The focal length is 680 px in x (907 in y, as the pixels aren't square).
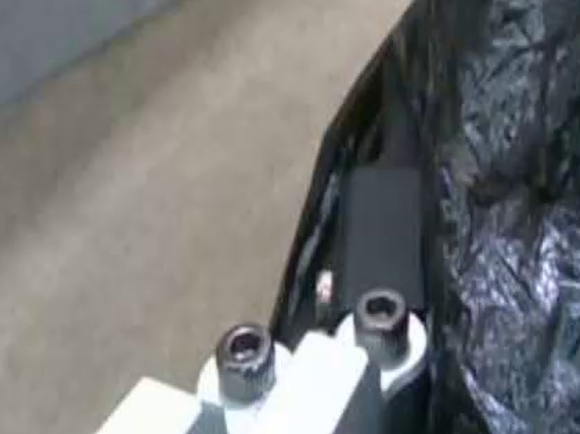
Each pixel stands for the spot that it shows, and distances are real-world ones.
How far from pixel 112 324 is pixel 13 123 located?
0.157 m

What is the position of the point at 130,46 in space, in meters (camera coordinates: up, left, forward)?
(0.110, 0.133, 0.589)

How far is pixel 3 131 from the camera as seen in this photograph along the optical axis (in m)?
0.542

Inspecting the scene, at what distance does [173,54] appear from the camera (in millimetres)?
588

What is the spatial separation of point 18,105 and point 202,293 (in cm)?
19.2

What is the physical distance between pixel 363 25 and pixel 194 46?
151 millimetres

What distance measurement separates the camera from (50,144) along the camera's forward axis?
54.2cm

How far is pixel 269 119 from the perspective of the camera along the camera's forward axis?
56.0cm

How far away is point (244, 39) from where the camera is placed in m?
0.600

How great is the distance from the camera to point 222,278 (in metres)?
0.497

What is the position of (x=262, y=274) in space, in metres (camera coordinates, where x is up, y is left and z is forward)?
(-0.030, 0.018, 0.498)

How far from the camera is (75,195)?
1.719 feet

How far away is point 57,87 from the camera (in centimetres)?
56.3

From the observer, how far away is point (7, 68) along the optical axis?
52.8cm

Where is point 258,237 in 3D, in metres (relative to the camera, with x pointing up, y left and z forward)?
(-0.010, 0.022, 0.512)
